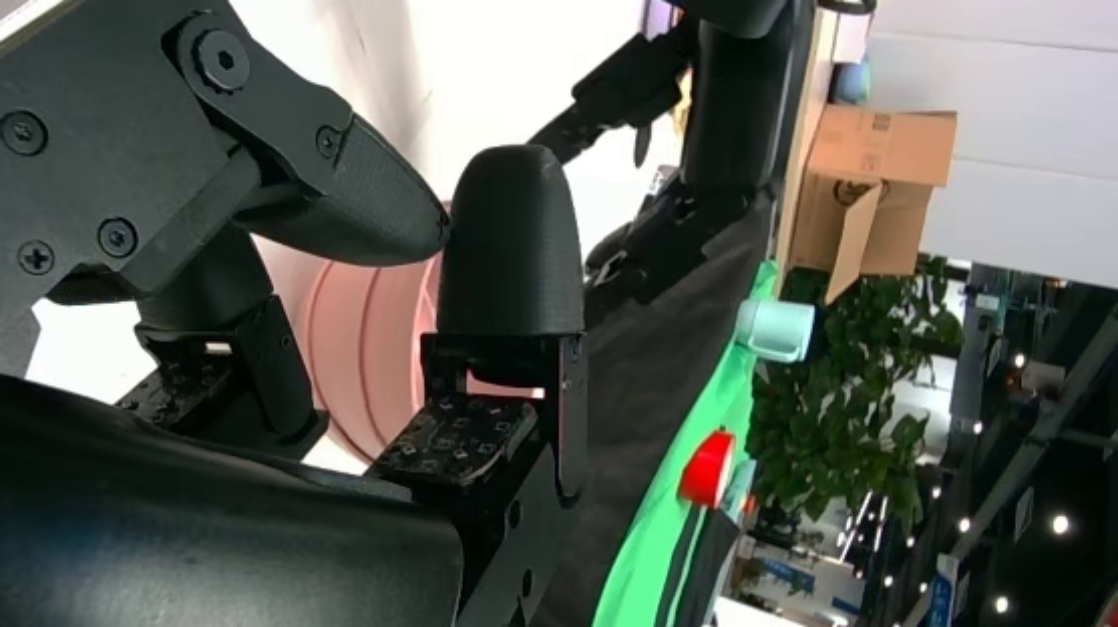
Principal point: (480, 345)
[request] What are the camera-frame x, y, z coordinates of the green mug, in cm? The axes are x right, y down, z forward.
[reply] (40.0, -2.2, 106.6)
